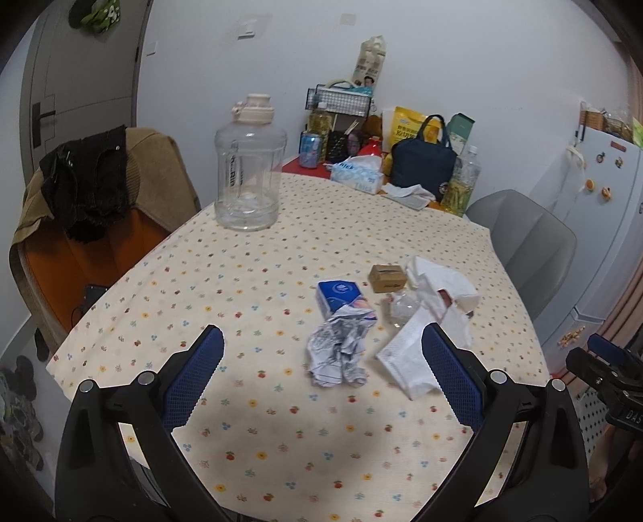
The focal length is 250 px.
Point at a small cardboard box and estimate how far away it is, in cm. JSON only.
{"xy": [387, 278], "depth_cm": 33.0}
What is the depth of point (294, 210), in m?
0.506
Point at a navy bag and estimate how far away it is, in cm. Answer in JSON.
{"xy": [422, 164], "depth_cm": 71.8}
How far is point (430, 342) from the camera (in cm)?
9.8
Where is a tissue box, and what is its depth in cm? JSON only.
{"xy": [333, 294], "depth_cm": 29.5}
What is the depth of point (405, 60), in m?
0.779
